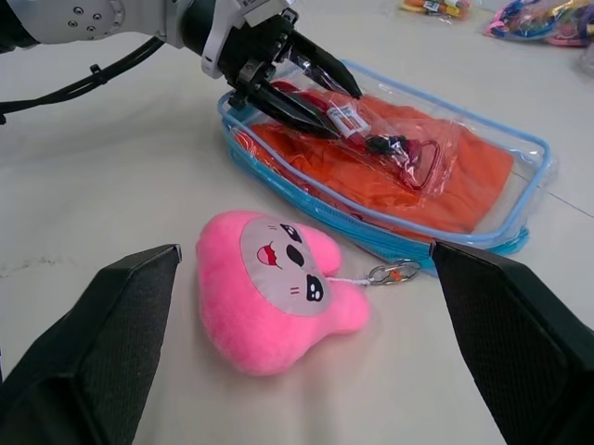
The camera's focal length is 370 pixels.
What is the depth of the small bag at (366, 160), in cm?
28.6
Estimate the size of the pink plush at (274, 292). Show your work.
Real size ≈ 8.4 cm
Edge pixels: (231, 211), (305, 351)
Size in the image = √((305 − 231)² + (351 − 211)²) = 158 px
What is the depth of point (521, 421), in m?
0.065
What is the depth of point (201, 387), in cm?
18.6
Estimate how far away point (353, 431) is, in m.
0.173
